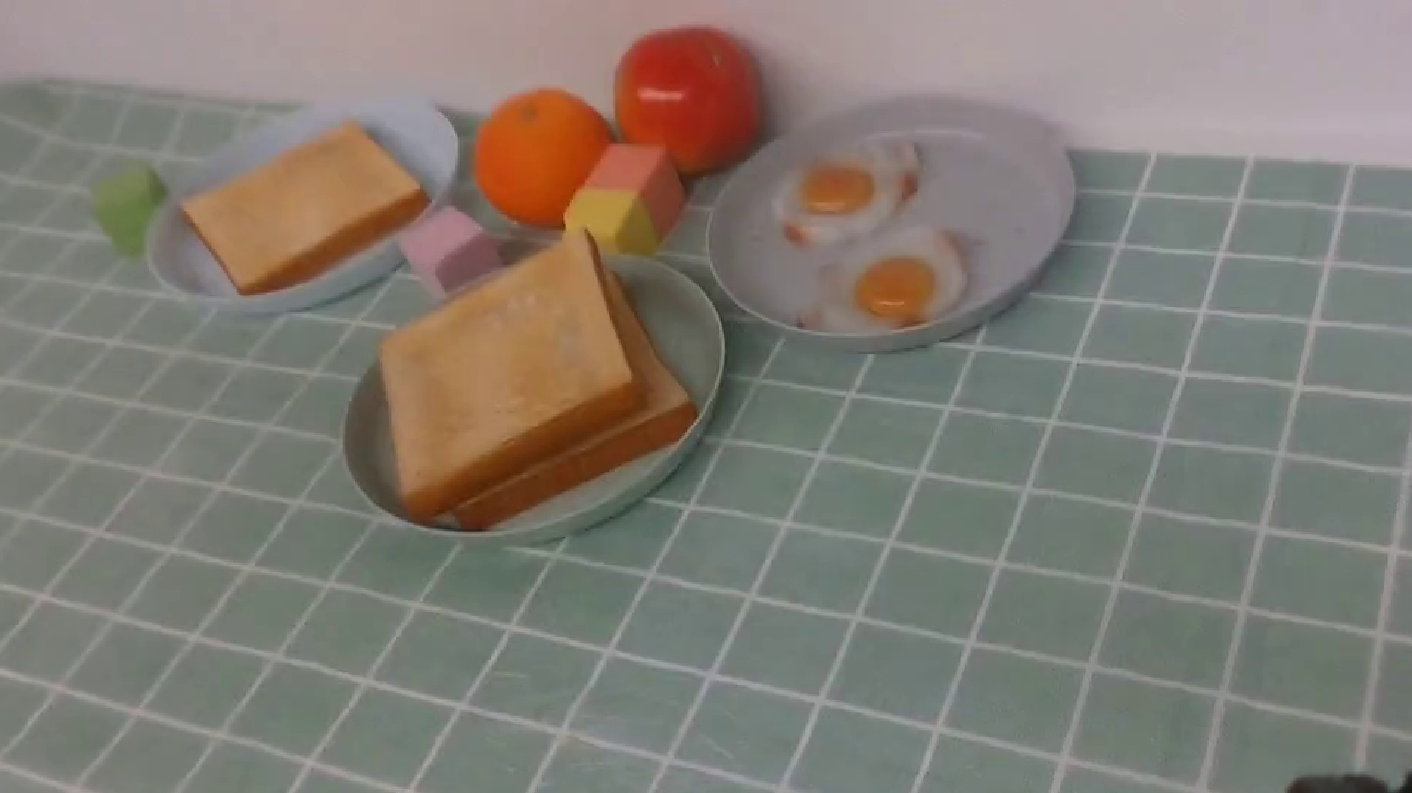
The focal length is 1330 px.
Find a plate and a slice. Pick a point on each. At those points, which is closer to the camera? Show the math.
Plate: pixel (994, 196), depth ≈ 69.0 cm
Slice: pixel (294, 215), depth ≈ 76.2 cm
Compare the depths: 69.0 < 76.2
Closer to the camera: plate
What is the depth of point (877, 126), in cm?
73.0
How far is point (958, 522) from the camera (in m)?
0.56
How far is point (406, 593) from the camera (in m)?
0.60
